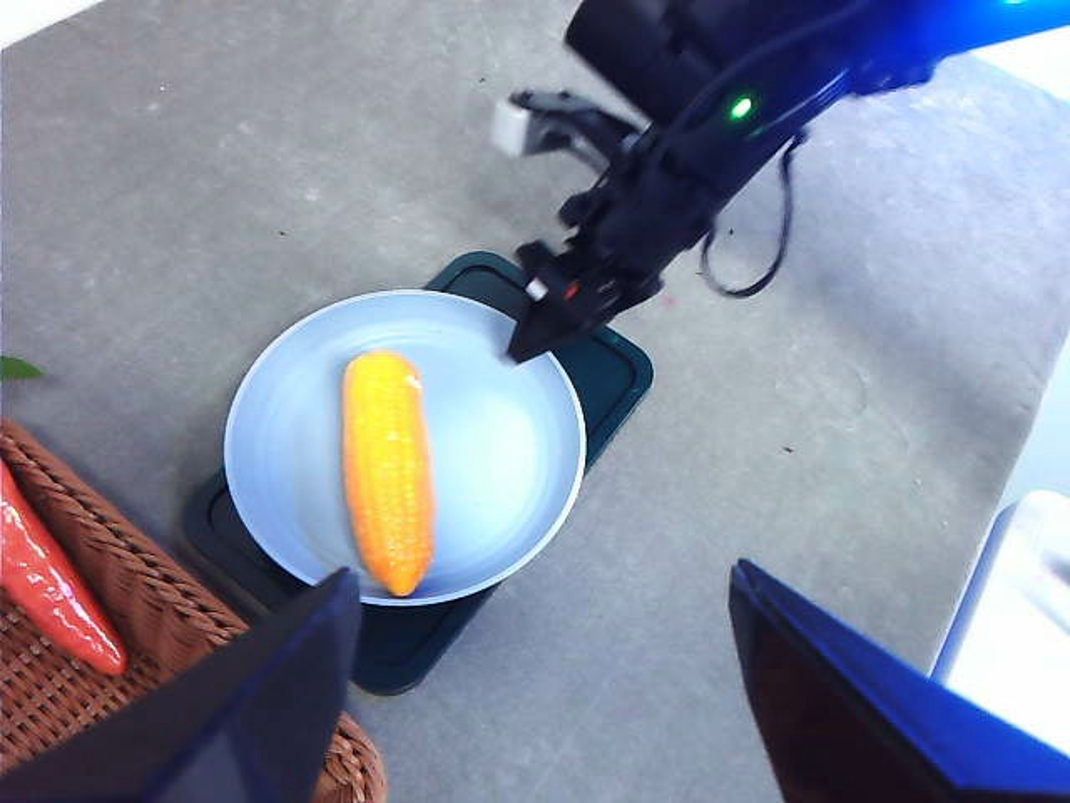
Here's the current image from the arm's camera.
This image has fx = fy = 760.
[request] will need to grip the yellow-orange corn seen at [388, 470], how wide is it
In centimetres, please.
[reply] 4.8 cm
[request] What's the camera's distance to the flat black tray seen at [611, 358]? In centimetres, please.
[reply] 51.6 cm
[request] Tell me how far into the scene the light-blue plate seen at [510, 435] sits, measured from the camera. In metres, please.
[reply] 0.472 m
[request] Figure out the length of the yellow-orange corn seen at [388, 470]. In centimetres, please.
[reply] 14.5 cm
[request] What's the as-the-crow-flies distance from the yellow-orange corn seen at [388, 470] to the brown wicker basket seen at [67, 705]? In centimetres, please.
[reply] 18.5 cm
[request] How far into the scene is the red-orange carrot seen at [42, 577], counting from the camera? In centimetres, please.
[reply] 35.5 cm
